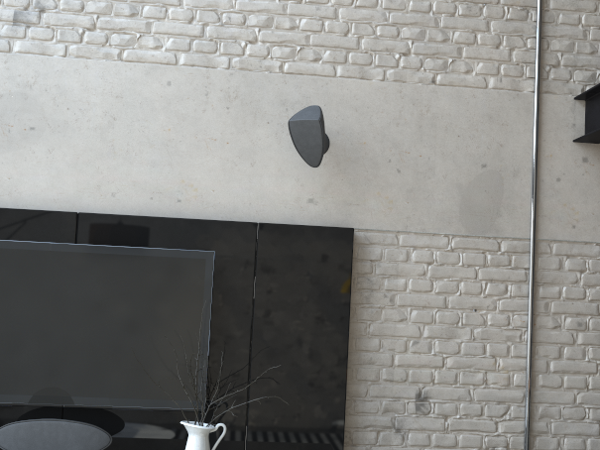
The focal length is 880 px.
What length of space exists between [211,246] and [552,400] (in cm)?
193

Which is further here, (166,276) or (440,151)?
(440,151)

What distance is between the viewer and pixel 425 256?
4.52 metres

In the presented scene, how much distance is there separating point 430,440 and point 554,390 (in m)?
0.70

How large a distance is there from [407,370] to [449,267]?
57cm

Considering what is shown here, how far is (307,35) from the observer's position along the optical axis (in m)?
4.56

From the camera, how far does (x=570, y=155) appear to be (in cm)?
461

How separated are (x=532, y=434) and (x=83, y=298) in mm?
2356

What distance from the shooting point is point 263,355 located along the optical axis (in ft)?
14.2

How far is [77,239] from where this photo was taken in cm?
431

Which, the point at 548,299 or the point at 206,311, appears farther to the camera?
the point at 548,299

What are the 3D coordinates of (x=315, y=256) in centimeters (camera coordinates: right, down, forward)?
(8, 16, 438)

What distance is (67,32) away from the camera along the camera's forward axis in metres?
4.48

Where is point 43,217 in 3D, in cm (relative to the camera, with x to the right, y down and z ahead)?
(-124, -4, 431)

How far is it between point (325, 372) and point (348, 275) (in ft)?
1.62

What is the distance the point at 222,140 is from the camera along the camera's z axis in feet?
14.7

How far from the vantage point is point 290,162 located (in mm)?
4500

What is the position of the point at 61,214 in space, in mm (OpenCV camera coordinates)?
(-1152, -51, 4314)

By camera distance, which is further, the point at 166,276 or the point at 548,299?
the point at 548,299

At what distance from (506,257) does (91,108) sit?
225cm

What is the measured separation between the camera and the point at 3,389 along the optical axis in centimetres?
417
